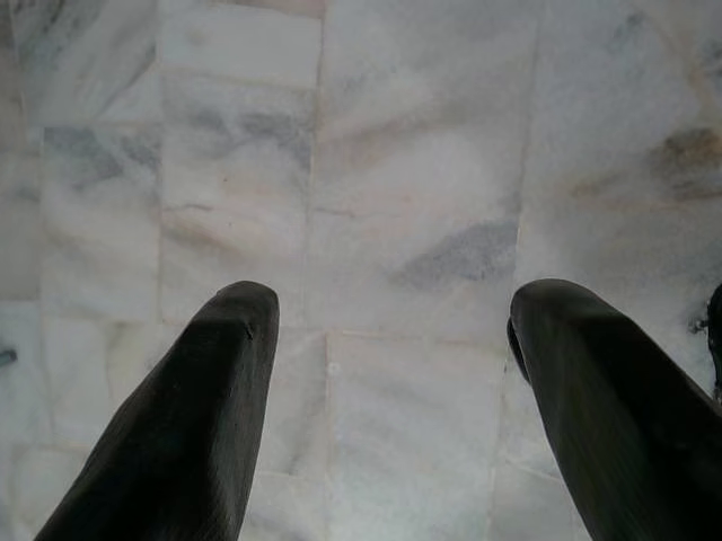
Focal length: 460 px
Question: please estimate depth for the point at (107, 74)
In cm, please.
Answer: 82.5

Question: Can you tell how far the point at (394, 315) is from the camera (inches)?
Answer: 26.9

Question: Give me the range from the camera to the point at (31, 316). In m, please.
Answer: 0.875

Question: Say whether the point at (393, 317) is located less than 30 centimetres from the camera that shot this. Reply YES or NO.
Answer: NO

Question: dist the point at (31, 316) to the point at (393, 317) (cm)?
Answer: 71.2

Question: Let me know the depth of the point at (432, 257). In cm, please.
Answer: 66.6

